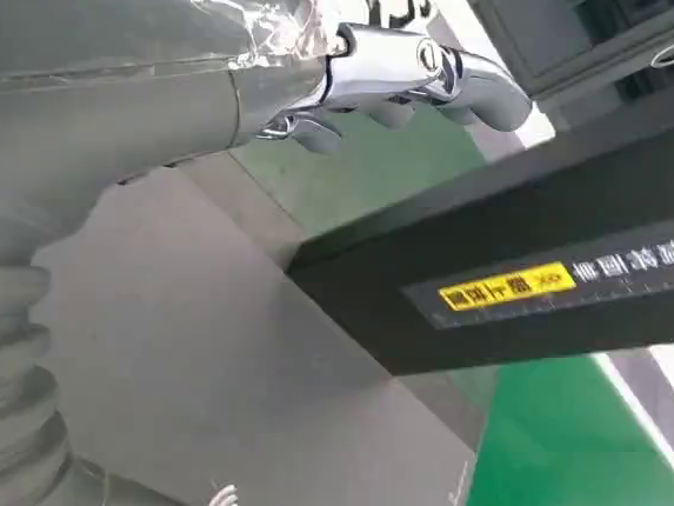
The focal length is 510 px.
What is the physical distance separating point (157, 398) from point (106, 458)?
0.04m

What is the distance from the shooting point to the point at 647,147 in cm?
21.9

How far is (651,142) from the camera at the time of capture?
21.6 cm

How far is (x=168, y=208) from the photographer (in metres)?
0.38

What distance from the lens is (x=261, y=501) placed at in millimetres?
367

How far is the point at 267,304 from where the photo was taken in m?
0.41

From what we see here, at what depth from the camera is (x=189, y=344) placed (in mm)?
363

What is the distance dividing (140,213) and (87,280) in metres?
0.06

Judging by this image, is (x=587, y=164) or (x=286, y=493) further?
(x=286, y=493)

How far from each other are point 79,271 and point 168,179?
9.1 cm

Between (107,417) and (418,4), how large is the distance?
51.8 centimetres

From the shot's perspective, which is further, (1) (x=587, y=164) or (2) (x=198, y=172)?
(2) (x=198, y=172)

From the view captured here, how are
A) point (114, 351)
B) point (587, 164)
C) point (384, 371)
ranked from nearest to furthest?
point (587, 164) < point (114, 351) < point (384, 371)

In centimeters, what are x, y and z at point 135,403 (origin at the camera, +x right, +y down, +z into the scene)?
(-12.4, 9.3, 33.0)

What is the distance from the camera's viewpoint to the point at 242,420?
37.4cm

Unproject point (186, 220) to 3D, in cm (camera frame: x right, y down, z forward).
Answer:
(-10.9, -2.4, 38.4)

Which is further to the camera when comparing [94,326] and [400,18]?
[400,18]

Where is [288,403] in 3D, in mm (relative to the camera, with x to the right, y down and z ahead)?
(-37, 117, 402)

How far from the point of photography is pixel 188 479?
338mm

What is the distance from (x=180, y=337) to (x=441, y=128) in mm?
488

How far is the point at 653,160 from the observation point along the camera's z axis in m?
0.22

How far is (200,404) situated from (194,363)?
0.03 metres

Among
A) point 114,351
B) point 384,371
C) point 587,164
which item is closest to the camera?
point 587,164
